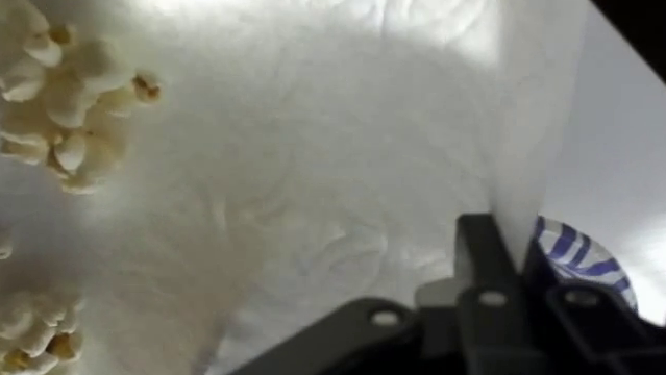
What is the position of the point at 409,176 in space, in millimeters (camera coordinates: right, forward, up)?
(23, 229, 3)

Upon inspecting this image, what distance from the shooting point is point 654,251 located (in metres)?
0.28

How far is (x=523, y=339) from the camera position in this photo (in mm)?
115

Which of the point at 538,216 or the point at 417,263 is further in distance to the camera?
the point at 417,263

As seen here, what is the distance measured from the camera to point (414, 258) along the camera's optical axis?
0.810ft

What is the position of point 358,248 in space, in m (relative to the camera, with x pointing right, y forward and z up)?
(0.008, 0.245, -0.020)

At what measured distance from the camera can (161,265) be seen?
0.801 feet

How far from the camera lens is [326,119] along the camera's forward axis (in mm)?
219

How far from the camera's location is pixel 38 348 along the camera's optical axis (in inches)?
9.73

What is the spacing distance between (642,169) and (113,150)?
170mm

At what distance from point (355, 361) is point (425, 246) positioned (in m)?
0.14

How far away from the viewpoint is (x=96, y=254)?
0.24m

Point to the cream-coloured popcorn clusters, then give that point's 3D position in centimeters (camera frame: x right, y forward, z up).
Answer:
[70,101], at (-6.8, 20.1, 2.2)

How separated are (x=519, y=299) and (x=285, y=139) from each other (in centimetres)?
10.8

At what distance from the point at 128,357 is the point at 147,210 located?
0.209 ft

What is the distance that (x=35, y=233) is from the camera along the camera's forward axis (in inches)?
9.03

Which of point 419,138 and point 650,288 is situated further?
point 650,288

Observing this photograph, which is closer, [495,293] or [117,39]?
[495,293]
